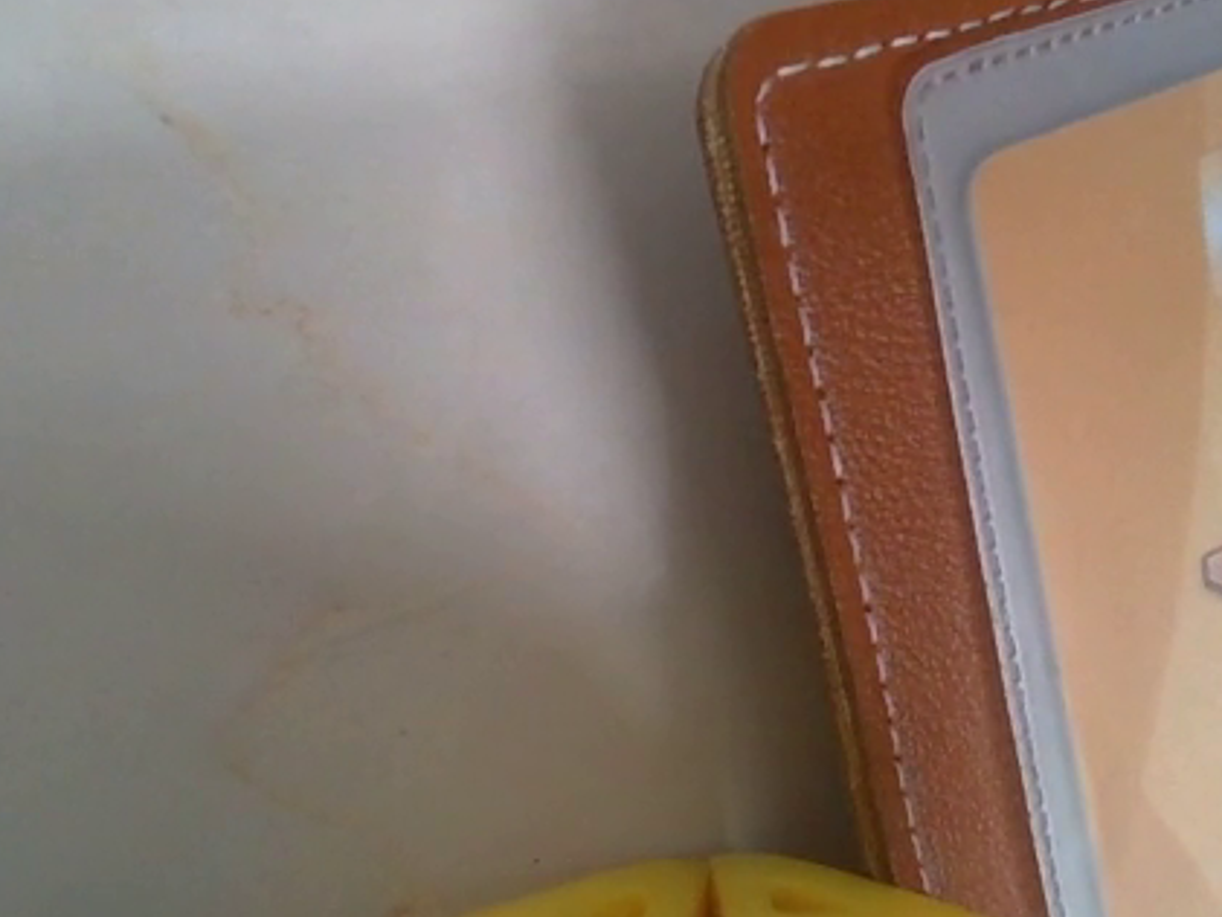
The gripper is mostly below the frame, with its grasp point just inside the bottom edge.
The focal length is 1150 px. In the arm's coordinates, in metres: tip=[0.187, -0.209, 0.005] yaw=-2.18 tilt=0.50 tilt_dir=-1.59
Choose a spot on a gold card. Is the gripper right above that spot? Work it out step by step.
Gold card: at (1217, 277)
Spot straight below the gripper: (711, 887)
Offset right in the image ≈ 0.032 m
Offset up in the image ≈ 0.048 m
Image right, in the arm's axes = (cos(yaw), sin(yaw)) = (cos(-2.18), sin(-2.18)) = (-0.572, -0.820)
Image up, in the arm's axes = (-sin(yaw), cos(yaw)) = (0.820, -0.572)
Move = offset right × image right + offset up × image up = 0.032 × (-0.572, -0.820) + 0.048 × (0.820, -0.572) = (0.021, -0.054) m
Goal = tip + move = (0.187, -0.209) + (0.021, -0.054) = (0.208, -0.263) m
Length of the move = √(0.021² + (-0.054)²) = 0.058 m
Lined up (within 0.02 m)? 0.058 ≥ 0.02, so no
